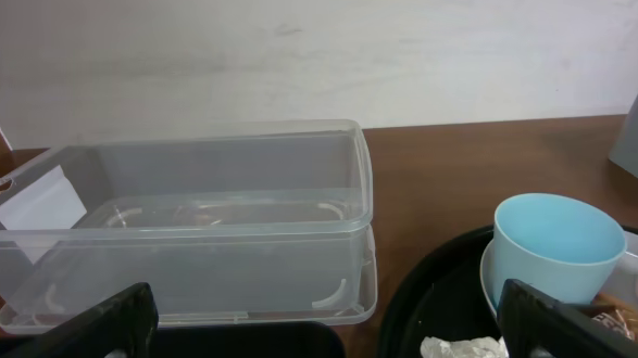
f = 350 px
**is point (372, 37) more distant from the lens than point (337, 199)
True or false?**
True

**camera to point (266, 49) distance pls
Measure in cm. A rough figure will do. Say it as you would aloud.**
Fifty-six centimetres

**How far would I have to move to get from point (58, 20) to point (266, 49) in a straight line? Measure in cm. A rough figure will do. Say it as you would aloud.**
Thirty-one centimetres

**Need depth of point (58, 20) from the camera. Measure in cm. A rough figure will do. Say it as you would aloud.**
Fifty-three centimetres

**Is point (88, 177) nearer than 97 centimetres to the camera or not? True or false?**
True

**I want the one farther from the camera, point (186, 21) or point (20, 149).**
Point (20, 149)

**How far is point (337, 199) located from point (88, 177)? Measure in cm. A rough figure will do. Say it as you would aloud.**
Twenty-eight centimetres

